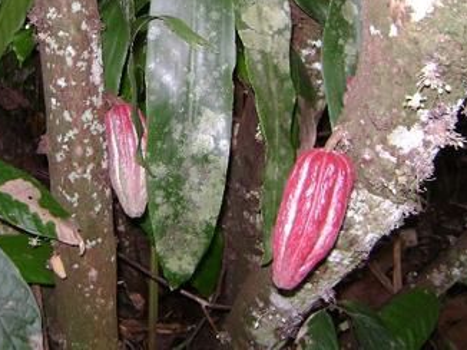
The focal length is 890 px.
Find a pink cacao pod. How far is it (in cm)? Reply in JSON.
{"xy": [310, 214], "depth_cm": 88.2}
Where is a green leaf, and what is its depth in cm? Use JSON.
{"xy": [264, 52], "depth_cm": 97.5}
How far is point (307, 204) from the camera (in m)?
0.884
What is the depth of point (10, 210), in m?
1.041
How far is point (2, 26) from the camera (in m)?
1.305
